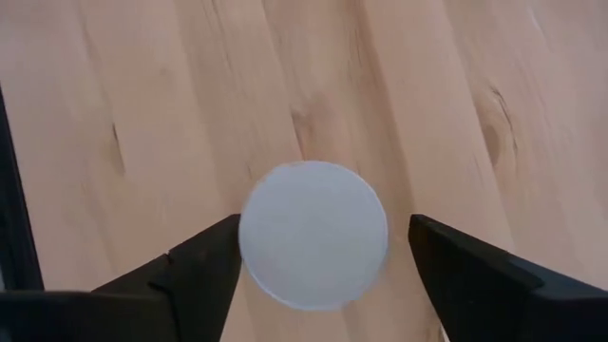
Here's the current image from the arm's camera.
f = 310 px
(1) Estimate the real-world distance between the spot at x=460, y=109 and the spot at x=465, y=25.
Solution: Approx. 4.5 centimetres.
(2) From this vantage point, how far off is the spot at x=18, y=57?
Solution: Approx. 16.7 centimetres.
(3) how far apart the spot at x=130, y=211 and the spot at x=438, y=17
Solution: Approx. 19.0 centimetres.
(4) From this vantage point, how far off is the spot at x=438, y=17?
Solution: Approx. 16.0 centimetres.
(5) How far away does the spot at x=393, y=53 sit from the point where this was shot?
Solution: Approx. 16.0 centimetres.
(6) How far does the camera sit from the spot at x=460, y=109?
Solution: Approx. 15.7 centimetres.
